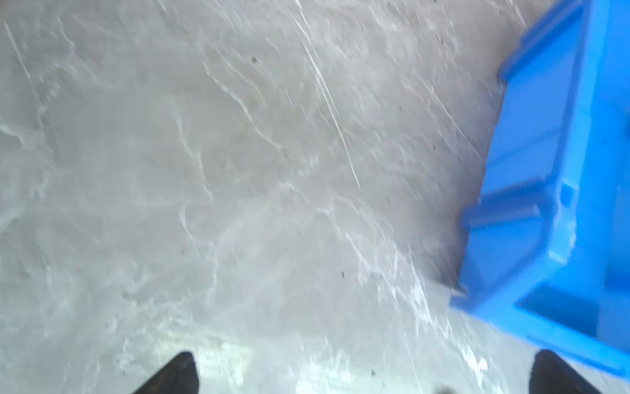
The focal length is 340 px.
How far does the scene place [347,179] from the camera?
267 mm

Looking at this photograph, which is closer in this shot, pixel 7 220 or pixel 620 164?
pixel 7 220

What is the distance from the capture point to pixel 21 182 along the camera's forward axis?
258 millimetres

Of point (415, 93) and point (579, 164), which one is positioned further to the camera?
point (415, 93)

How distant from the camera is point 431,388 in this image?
24.8cm

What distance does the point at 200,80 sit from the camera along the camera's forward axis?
0.274 meters

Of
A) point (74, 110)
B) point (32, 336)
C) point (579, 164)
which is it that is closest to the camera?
point (579, 164)

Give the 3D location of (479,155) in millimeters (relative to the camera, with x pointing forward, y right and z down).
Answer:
(275, 141, -34)

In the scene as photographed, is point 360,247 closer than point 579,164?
No

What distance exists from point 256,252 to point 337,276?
6.0 cm

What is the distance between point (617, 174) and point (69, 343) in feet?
1.436

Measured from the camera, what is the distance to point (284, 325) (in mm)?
251

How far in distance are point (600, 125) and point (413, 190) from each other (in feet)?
0.648

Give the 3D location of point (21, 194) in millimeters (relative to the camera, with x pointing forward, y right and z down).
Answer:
(257, -185, -3)

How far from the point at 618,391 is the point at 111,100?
17.38 inches

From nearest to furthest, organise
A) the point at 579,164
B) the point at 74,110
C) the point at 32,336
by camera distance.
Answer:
the point at 579,164 < the point at 32,336 < the point at 74,110

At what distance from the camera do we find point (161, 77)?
27.3cm

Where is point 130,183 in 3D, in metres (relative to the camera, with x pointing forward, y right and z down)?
(0.261, -0.123, -0.010)

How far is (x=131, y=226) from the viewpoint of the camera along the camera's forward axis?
0.841 ft

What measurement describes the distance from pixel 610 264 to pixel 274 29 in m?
0.338

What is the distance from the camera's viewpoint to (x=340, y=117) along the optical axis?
0.274m

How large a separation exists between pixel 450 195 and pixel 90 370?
26.7 centimetres

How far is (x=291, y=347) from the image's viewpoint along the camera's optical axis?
249 millimetres
